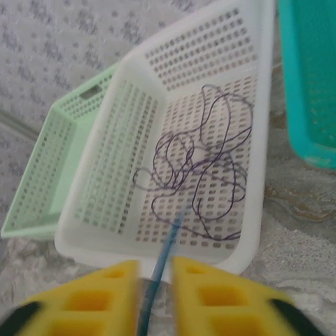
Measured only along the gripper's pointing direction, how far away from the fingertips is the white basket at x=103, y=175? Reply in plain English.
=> To be level with the white basket at x=103, y=175, the gripper must still advance 290 mm.
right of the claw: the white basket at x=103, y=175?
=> no
